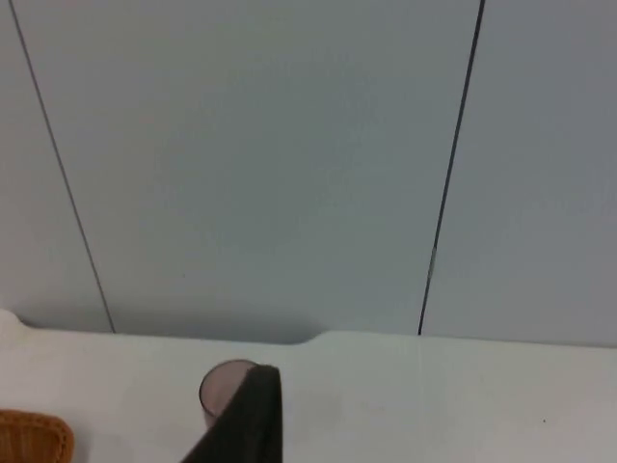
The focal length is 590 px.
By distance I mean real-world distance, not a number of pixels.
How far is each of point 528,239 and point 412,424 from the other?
239 mm

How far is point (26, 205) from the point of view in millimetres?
666

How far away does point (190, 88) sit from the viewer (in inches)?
21.57

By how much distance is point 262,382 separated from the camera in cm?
10.5

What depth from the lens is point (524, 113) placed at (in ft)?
1.743

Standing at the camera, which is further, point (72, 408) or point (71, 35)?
point (72, 408)

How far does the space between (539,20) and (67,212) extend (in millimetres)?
514

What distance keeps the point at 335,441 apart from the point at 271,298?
0.621 ft

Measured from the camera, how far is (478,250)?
2.123ft

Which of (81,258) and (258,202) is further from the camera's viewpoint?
(81,258)

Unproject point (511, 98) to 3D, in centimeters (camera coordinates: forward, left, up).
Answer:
(52.3, -18.0, 13.2)

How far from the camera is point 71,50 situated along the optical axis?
0.535m

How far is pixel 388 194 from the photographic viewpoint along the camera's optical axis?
0.607 meters

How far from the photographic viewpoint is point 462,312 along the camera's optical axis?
2.357ft

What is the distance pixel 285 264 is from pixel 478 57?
12.31 inches

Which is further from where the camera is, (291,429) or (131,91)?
(291,429)

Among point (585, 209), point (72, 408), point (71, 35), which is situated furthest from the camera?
point (72, 408)

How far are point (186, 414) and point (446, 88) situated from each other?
0.444 m

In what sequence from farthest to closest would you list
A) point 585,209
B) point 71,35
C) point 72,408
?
point 72,408 → point 585,209 → point 71,35

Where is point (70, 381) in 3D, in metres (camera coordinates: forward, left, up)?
(0.706, 0.281, -0.159)

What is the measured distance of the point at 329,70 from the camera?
0.523 m

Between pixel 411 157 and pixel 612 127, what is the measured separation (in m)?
0.179

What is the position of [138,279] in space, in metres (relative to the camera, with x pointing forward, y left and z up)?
(0.731, 0.210, -0.038)
